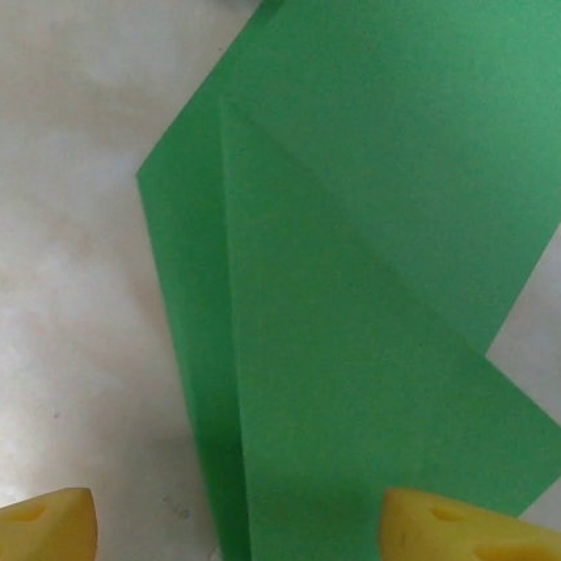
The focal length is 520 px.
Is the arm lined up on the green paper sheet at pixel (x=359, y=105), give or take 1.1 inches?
No.
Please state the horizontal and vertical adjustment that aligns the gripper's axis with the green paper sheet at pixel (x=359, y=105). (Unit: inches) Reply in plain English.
Go 1.2 inches to the right and 2.6 inches up.
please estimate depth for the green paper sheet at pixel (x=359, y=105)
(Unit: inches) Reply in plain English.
Around 5.1 inches.
